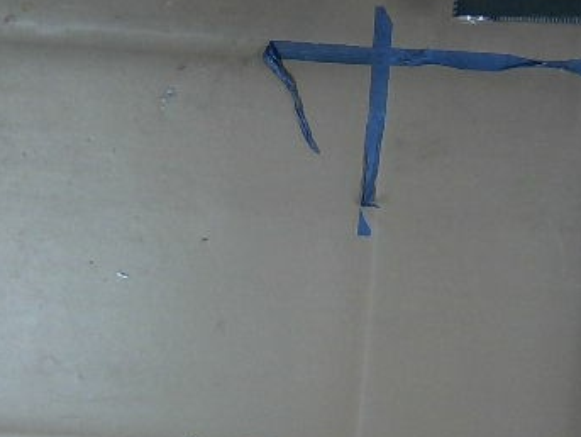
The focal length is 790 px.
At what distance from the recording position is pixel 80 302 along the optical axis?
1.541ft

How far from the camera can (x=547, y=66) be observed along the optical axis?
44.2cm

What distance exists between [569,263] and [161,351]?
0.810ft

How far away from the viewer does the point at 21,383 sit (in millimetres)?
478

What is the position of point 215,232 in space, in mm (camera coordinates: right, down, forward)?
(-43, 9, 461)

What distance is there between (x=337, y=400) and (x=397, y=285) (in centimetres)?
7.9

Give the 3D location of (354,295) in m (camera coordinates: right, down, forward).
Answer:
(0.038, 0.046, 0.463)

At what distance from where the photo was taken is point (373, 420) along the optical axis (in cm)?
47.2

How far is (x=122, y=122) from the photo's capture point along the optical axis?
0.456 metres

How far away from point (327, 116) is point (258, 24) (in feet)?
0.208

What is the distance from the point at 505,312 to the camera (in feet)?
1.509

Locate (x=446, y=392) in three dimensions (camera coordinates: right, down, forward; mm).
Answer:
(94, 105, 467)

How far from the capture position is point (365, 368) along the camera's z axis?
0.468 m

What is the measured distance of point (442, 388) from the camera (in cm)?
46.7

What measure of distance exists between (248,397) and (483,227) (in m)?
0.173

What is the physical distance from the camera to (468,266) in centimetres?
45.8

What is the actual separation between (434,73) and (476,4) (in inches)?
2.27

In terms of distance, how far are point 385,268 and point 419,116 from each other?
90mm
